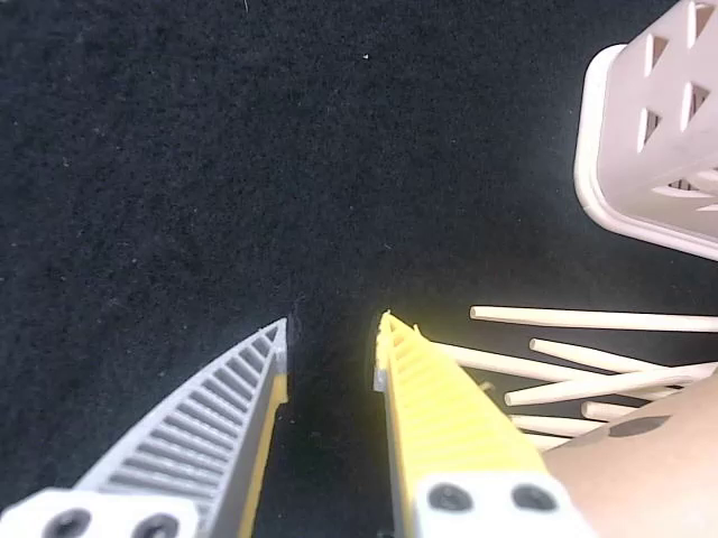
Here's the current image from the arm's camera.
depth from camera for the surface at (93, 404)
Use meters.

Approximately 0.137 m

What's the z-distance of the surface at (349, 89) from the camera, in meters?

Approximately 0.166 m

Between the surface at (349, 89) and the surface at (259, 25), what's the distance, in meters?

Approximately 0.035 m

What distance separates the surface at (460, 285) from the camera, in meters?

Approximately 0.163 m

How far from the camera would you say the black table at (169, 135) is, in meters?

Approximately 0.152 m

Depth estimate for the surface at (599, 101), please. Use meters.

Approximately 0.171 m

